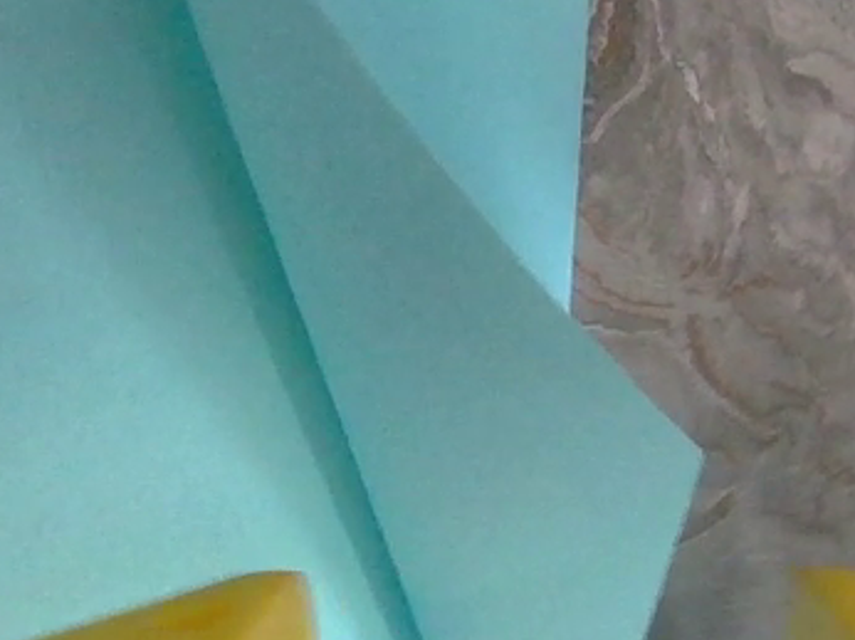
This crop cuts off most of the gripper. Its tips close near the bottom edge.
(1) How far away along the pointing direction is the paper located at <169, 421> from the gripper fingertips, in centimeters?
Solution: 3.6 cm
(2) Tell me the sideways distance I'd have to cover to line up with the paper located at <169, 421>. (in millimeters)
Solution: 49 mm to the left
